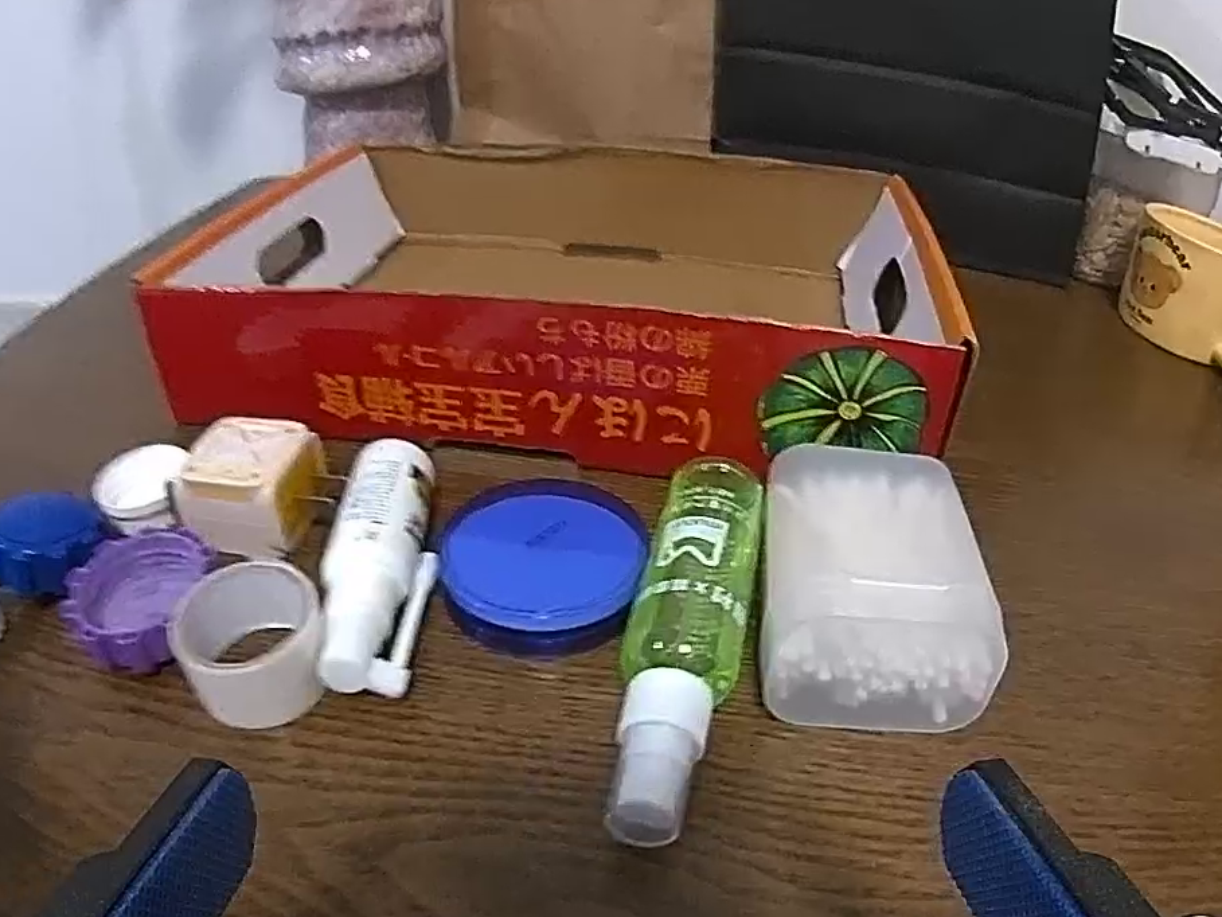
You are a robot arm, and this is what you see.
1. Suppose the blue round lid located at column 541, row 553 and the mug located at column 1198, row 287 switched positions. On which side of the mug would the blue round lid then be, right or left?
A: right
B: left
A: right
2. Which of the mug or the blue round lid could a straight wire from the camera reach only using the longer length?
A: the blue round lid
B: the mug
B: the mug
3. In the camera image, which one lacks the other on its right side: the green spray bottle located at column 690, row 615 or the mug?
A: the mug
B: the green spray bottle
A: the mug
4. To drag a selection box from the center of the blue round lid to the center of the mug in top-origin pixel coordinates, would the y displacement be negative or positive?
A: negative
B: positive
A: negative
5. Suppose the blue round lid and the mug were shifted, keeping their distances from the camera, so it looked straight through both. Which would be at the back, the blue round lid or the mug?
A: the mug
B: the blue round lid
A: the mug
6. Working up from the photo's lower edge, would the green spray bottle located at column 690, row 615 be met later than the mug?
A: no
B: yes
A: no
